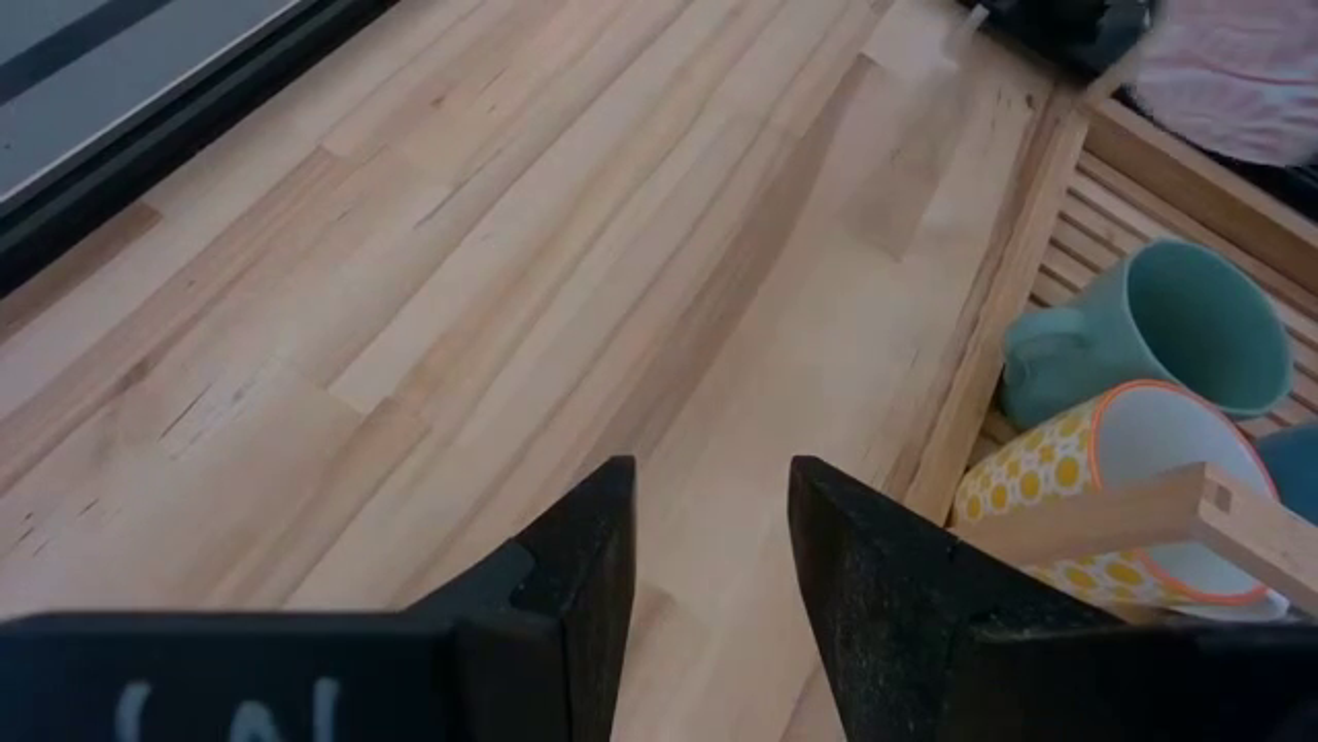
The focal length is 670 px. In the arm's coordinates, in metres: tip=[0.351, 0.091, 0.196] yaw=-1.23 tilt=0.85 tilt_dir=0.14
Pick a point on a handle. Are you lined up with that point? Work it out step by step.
Handle: at (1045, 330)
Where the gripper would land, going straight down: (584, 636)
Offset right in the image ≈ 0.196 m
Offset up in the image ≈ 0.128 m
Image right, in the arm's axes = (cos(yaw), sin(yaw)) = (cos(-1.23), sin(-1.23)) = (0.334, -0.942)
Image up, in the arm's axes = (-sin(yaw), cos(yaw)) = (0.942, 0.334)
Move = offset right × image right + offset up × image up = 0.196 × (0.334, -0.942) + 0.128 × (0.942, 0.334) = (0.186, -0.142) m
Goal = tip + move = (0.351, 0.091) + (0.186, -0.142) = (0.537, -0.051) m
Length of the move = √(0.186² + (-0.142)²) = 0.234 m
Lined up (within 0.02 m)? 0.234 ≥ 0.02, so no
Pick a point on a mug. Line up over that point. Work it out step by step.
Mug: at (1168, 320)
Where the gripper would land, going straight down: (584, 636)
Offset right in the image ≈ 0.286 m
Offset up in the image ≈ 0.152 m
Image right, in the arm's axes = (cos(yaw), sin(yaw)) = (cos(-1.23), sin(-1.23)) = (0.334, -0.942)
Image up, in the arm's axes = (-sin(yaw), cos(yaw)) = (0.942, 0.334)
Move = offset right × image right + offset up × image up = 0.286 × (0.334, -0.942) + 0.152 × (0.942, 0.334) = (0.239, -0.219) m
Goal = tip + move = (0.351, 0.091) + (0.239, -0.219) = (0.590, -0.128) m
Length of the move = √(0.239² + (-0.219)²) = 0.324 m
Already lined up (within 0.02 m)? 0.324 ≥ 0.02, so no
